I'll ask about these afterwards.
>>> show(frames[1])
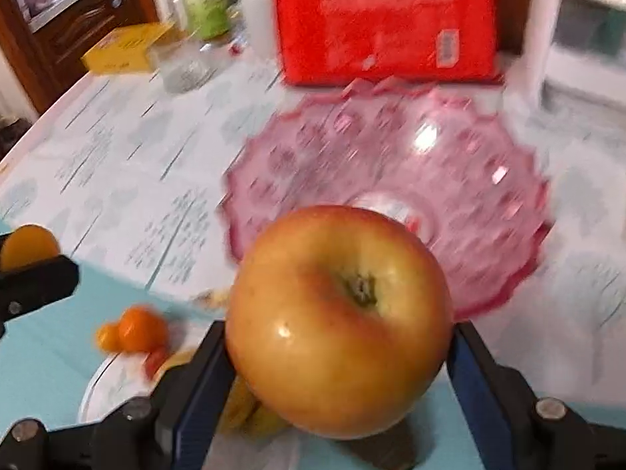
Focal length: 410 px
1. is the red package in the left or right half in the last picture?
right
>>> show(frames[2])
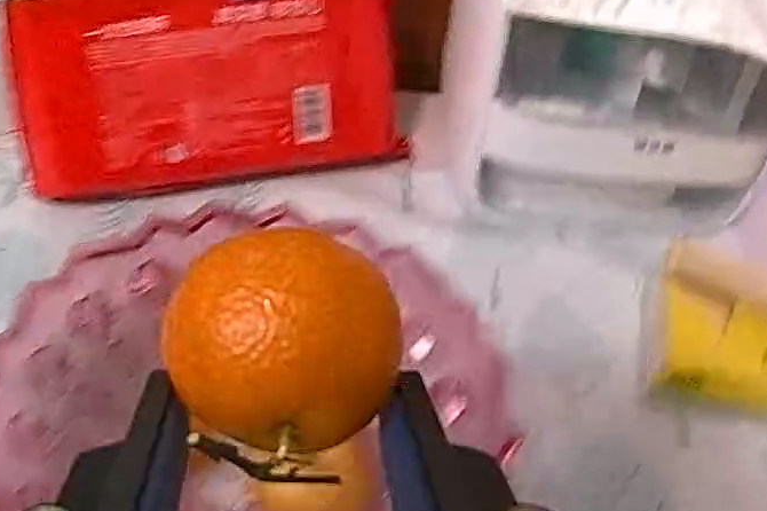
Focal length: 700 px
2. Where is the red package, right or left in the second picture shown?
left
